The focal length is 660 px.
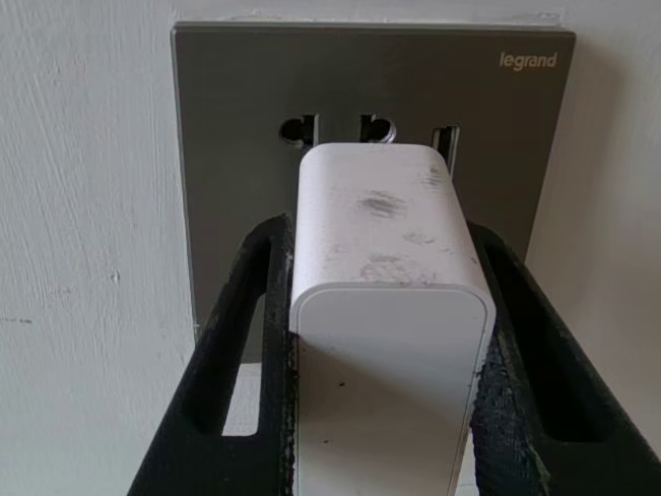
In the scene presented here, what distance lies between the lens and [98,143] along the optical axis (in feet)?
0.51

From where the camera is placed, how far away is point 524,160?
0.16 metres

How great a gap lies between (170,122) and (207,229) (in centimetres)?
2.6

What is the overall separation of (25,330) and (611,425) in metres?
0.15

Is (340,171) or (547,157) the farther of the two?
(547,157)

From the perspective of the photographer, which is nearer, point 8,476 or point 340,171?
point 340,171

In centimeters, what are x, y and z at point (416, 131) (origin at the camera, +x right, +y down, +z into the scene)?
(2.0, -2.7, 15.3)

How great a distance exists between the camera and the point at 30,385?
0.18 meters

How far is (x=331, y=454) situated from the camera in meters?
0.11

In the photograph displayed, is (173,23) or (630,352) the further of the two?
(630,352)

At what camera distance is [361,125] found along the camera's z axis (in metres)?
0.15

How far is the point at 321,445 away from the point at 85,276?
90 millimetres

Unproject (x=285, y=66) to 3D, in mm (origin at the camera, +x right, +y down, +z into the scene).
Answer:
(-10, -39, 142)

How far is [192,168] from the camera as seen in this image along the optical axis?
5.94 inches

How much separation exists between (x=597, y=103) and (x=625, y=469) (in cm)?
11.0

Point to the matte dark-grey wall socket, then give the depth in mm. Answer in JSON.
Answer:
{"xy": [369, 85], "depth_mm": 146}

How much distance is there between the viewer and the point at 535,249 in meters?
0.18

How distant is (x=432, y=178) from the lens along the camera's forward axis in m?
0.12
